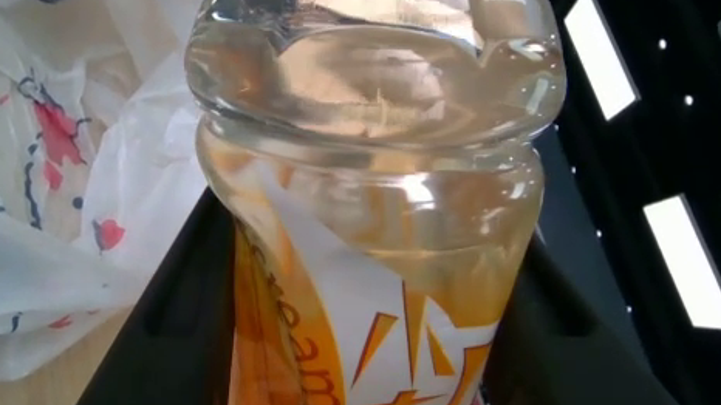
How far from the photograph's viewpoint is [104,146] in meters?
0.292

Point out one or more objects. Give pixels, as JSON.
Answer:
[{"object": "bottle", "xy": [369, 190]}]

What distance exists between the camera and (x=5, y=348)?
16.0cm

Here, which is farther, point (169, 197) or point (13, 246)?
point (169, 197)

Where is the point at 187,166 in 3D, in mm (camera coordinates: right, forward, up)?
(-109, 313, 23)

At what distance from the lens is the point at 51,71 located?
0.280 m

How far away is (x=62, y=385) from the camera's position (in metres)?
0.212

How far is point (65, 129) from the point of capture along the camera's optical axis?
27.8 cm

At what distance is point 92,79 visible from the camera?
307 millimetres

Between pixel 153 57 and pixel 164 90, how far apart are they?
0.073 feet

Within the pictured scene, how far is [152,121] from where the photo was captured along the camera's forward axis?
0.311 m

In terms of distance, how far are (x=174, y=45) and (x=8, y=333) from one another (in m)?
0.211

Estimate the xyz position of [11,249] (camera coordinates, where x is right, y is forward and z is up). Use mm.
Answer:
(-115, 157, -16)

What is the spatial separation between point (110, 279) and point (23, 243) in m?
0.053

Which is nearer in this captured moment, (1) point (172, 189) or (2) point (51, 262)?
(2) point (51, 262)

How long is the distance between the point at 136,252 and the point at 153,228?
2.5 centimetres

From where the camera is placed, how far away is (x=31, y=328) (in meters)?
0.170
